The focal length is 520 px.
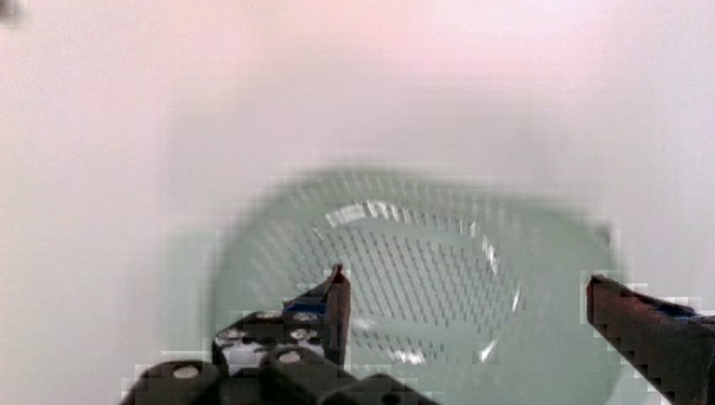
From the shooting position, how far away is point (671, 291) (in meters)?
0.305

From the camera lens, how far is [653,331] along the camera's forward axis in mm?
137

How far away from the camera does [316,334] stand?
0.380ft

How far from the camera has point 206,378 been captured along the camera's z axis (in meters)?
0.096

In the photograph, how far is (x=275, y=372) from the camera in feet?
0.325

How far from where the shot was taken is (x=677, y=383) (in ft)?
0.414

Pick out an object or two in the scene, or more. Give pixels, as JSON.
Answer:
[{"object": "strainer", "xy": [413, 292]}]
